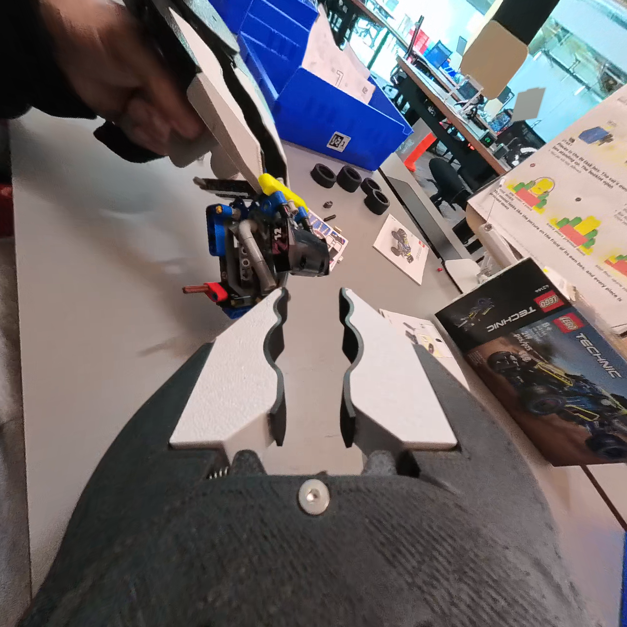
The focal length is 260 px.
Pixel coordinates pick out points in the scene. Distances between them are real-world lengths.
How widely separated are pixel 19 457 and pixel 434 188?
151.63 inches

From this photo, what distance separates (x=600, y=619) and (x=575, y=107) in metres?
6.345

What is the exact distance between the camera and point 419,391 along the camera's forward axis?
0.247ft

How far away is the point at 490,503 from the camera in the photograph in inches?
2.06

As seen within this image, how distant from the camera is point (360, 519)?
47mm

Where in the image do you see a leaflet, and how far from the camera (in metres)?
(402,250), 0.462 metres

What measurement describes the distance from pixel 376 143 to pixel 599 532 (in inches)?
27.27

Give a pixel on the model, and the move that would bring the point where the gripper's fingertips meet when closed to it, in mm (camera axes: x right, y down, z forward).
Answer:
(258,244), offset (-34, -28, 11)

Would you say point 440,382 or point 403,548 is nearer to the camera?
point 403,548

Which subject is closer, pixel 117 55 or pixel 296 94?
pixel 117 55

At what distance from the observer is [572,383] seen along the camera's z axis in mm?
313

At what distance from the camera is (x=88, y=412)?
155 mm

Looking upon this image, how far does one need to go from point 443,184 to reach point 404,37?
3.683m

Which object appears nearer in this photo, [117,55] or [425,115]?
[117,55]

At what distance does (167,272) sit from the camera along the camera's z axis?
22.4cm

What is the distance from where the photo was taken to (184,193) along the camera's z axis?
277 mm

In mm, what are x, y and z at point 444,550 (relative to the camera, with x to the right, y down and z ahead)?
(22, 39, 43)

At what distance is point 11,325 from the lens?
171 millimetres

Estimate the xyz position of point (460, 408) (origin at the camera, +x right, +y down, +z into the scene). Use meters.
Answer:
(0.040, 0.026, 0.071)
